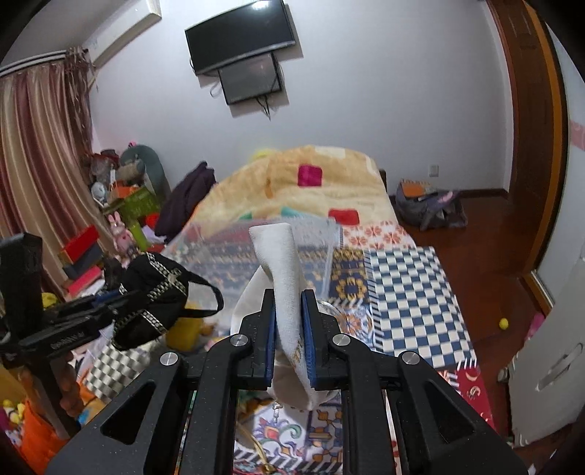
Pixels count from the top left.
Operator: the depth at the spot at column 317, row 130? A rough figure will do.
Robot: The spot at column 317, row 130 sits about 56 inches away.
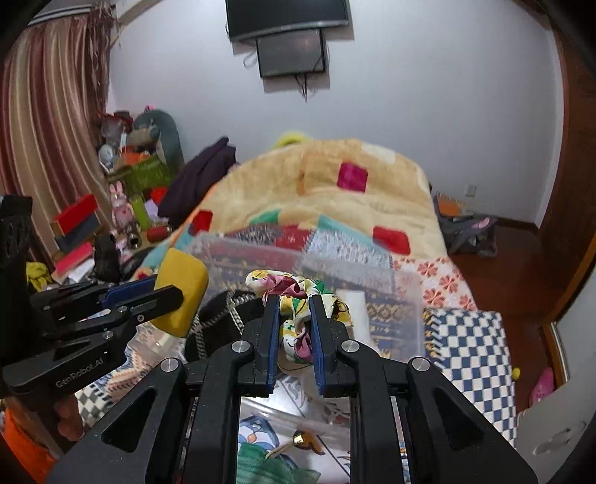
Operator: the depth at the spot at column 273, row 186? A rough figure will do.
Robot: The spot at column 273, row 186 sits about 26 inches away.
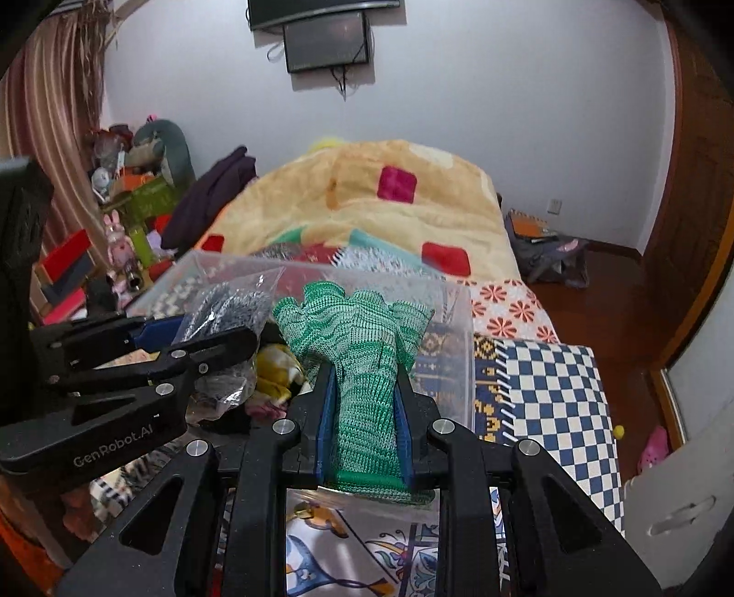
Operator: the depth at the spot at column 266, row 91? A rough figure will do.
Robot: The spot at column 266, row 91 sits about 44 inches away.
